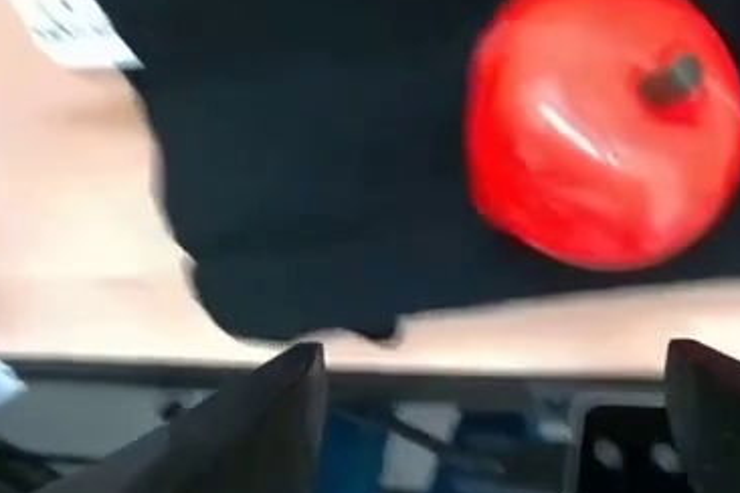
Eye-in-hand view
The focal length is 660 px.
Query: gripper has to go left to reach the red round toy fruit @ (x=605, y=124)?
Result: No
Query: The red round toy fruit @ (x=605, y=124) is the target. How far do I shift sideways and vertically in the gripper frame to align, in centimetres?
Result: Right 1.9cm / up 3.7cm
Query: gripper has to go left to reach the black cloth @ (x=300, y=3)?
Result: Yes
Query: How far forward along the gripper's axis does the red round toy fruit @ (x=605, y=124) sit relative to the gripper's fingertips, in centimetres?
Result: ~2.3cm
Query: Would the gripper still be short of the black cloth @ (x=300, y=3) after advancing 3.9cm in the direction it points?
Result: Yes
